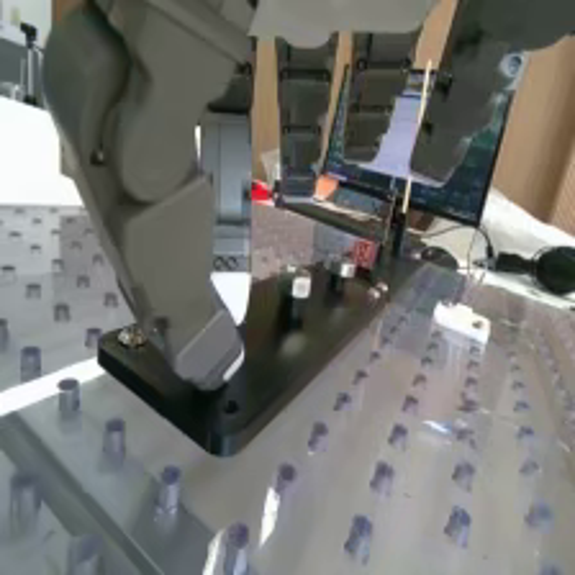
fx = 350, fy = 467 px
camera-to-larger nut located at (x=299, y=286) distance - 19.3 centimetres
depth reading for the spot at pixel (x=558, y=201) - 220.8 centimetres
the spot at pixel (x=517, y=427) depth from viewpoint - 16.7 centimetres
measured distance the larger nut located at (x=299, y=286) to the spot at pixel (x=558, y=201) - 266.0 centimetres
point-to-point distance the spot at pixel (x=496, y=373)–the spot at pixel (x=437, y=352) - 3.6 centimetres
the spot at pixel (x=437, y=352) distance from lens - 22.0 centimetres
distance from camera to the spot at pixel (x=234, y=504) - 9.8 centimetres
